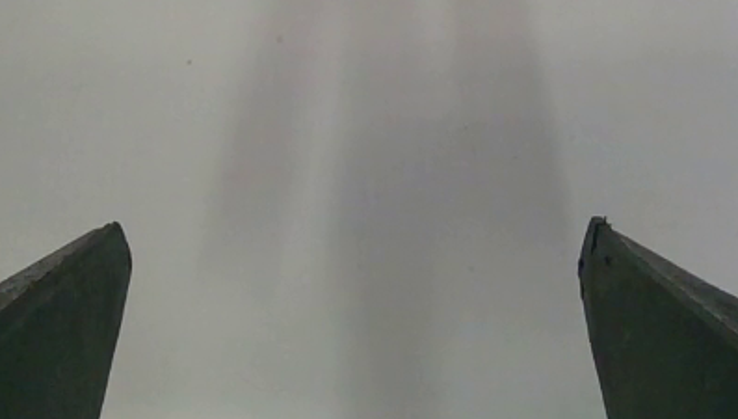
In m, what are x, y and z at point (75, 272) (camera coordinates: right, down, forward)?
(-0.045, 0.010, 0.123)

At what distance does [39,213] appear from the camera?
0.243 meters

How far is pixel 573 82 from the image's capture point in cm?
24.8

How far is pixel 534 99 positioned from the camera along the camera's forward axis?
0.807 feet

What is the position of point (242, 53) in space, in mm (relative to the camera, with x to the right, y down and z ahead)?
(-42, -51, 261)

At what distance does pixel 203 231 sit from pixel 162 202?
1.7 centimetres

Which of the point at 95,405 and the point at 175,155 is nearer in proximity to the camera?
the point at 95,405

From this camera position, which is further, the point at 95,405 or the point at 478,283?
the point at 478,283

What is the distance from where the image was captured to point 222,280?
230mm

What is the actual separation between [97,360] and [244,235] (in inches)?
4.03

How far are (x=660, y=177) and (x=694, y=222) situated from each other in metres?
0.016

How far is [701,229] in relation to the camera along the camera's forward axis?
22.6 cm

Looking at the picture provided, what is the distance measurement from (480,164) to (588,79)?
45mm

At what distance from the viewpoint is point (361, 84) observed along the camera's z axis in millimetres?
253

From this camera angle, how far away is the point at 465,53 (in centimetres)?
25.5

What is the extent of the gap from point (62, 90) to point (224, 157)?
0.062m

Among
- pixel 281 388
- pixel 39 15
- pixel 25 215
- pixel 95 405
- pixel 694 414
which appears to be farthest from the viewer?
pixel 39 15

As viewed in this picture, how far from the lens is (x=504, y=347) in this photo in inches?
8.54

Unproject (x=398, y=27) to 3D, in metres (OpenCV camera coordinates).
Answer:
(0.010, -0.060, 0.260)

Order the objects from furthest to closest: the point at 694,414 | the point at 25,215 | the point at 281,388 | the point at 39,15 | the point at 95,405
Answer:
the point at 39,15 → the point at 25,215 → the point at 281,388 → the point at 95,405 → the point at 694,414

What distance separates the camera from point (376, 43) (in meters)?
0.258

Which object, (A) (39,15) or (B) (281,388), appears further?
(A) (39,15)

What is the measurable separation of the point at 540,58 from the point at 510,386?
0.103 meters
